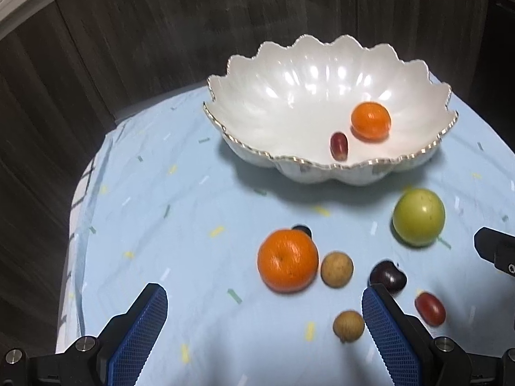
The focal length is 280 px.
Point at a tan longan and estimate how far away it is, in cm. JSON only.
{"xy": [336, 268], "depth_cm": 20.5}
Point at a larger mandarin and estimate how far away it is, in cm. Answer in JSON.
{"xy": [288, 259], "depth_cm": 20.1}
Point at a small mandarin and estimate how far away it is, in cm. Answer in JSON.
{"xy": [370, 121], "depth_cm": 28.1}
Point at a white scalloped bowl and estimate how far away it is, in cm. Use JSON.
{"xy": [290, 92], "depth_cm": 37.2}
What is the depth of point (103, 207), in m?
0.297
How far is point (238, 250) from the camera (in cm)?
24.6
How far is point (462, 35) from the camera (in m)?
0.527
